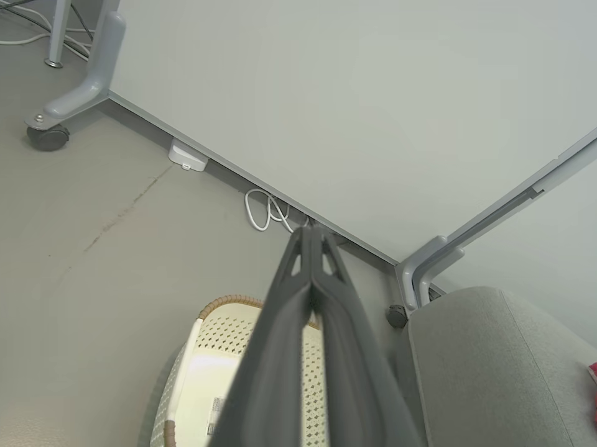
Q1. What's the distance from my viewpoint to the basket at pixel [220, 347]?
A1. around 52.0 cm

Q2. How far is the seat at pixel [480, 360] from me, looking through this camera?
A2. around 51.2 cm

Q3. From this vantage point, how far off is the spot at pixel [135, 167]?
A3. around 70.2 cm

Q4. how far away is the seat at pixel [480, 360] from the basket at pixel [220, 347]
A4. around 45.2 cm

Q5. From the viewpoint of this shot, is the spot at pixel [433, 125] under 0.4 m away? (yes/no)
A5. no

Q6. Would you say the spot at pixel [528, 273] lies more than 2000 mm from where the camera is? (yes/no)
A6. no

